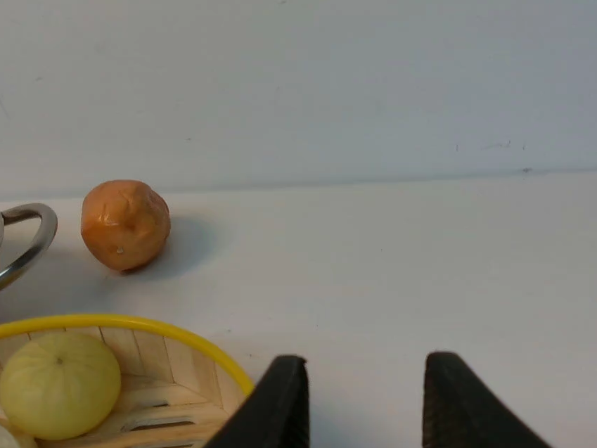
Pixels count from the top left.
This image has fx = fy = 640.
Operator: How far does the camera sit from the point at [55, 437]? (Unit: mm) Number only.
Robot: 307
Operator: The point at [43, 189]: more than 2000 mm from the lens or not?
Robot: no
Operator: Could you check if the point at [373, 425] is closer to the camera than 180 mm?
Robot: no
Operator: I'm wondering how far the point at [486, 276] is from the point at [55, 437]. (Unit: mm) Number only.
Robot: 289
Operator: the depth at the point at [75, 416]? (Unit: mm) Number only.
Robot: 306
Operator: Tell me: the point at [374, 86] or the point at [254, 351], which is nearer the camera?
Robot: point at [254, 351]
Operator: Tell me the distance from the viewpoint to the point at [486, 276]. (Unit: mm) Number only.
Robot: 444
